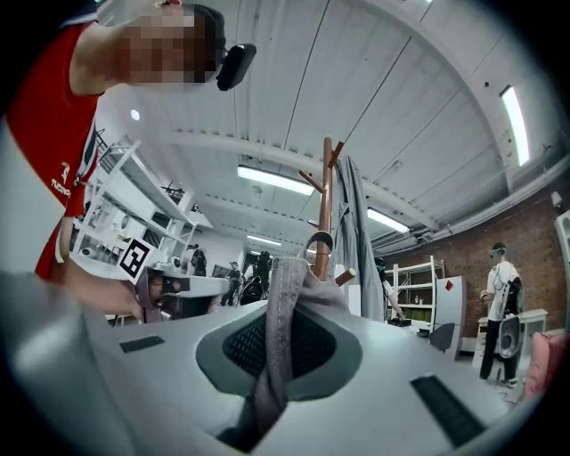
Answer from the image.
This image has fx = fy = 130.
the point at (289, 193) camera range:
2.65 m
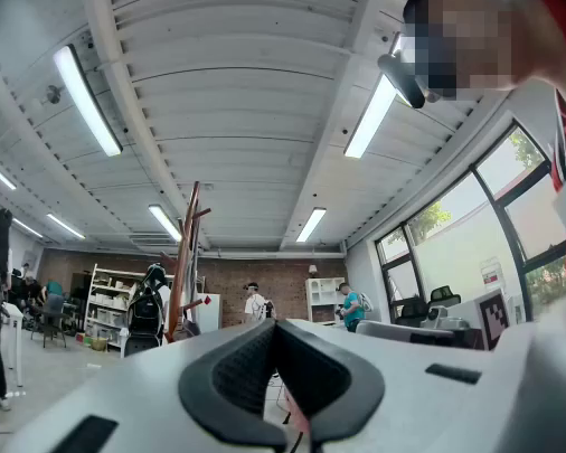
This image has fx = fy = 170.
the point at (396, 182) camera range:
2.53 m
